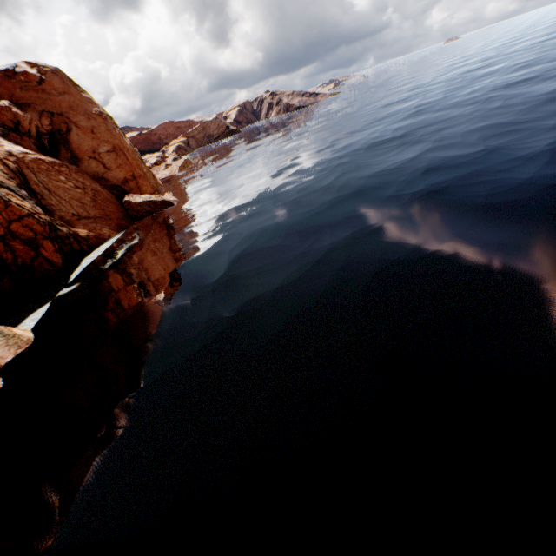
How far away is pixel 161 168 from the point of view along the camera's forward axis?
64.9 meters

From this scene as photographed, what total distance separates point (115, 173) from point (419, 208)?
39.0 metres

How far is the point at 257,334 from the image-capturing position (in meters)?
10.5

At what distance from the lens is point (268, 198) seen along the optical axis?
81.0ft

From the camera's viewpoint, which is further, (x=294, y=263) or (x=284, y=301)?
(x=294, y=263)

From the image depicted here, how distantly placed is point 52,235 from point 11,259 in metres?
3.41

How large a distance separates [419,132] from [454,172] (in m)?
13.5

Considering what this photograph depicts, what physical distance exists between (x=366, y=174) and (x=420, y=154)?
15.2ft

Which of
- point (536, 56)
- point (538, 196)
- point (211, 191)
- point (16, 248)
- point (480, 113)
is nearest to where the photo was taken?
point (538, 196)

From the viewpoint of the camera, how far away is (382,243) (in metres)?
13.1

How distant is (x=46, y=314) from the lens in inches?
719

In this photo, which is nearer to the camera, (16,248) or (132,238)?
(16,248)

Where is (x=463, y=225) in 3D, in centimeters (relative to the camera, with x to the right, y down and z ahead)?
(828, -235, 1241)

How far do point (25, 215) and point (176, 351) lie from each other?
822 inches

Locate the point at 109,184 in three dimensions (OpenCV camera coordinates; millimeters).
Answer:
(-22470, -12419, 36969)

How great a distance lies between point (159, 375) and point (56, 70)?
46663mm

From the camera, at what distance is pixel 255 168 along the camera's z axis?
37531 millimetres

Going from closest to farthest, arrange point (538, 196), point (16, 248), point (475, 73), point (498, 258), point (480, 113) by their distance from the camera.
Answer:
point (498, 258) < point (538, 196) < point (16, 248) < point (480, 113) < point (475, 73)

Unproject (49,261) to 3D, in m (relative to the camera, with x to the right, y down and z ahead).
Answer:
(-18.84, -1.39, 22.88)

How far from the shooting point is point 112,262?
2294cm

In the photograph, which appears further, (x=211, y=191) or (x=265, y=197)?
(x=211, y=191)

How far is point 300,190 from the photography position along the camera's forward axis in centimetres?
2372

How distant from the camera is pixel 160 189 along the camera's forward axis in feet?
157
